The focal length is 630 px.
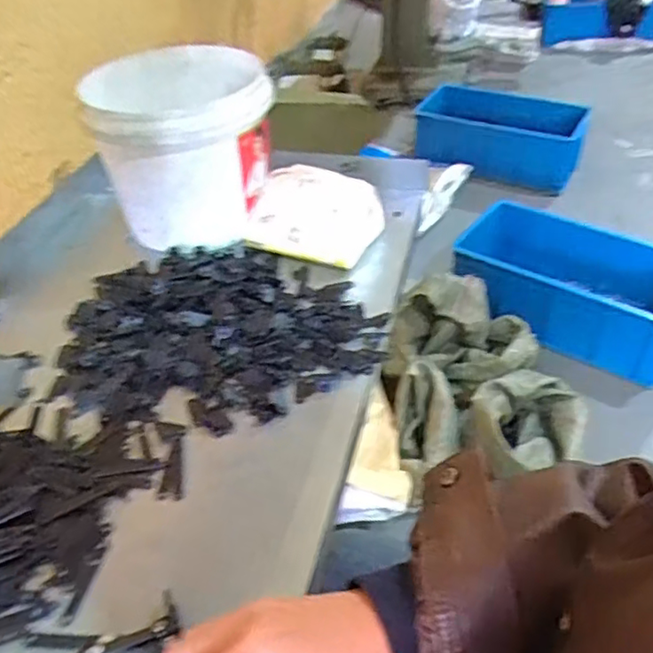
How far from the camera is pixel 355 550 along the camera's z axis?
0.656m

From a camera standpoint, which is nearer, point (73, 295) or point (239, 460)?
point (239, 460)

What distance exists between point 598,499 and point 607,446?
47.94 inches

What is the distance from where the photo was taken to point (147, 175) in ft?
1.980

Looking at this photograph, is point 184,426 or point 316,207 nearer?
point 184,426

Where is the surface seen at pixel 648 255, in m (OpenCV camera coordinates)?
(0.837, -0.186, 1.645)

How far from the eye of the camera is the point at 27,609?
38.0 centimetres

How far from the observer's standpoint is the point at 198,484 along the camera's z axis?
0.451 metres

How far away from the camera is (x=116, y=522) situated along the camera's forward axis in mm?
425

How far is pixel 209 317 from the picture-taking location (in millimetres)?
560

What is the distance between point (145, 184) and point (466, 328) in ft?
3.283

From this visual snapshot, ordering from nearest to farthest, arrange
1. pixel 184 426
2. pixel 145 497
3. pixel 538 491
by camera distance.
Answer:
pixel 538 491 < pixel 145 497 < pixel 184 426

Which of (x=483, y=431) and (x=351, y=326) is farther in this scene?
(x=483, y=431)

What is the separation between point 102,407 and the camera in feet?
1.640

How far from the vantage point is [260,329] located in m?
0.552

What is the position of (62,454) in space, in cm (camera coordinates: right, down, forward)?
(-19.4, 9.4, 46.4)

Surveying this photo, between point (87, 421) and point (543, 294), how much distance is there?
4.299ft

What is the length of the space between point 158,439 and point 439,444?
35.92 inches

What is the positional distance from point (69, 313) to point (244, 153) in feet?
0.750

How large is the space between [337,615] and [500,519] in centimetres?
9.6

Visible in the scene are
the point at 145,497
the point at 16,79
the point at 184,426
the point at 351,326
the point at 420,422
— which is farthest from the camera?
the point at 16,79

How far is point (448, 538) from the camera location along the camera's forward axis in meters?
0.328

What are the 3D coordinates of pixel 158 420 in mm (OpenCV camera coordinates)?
(-131, 73, 492)
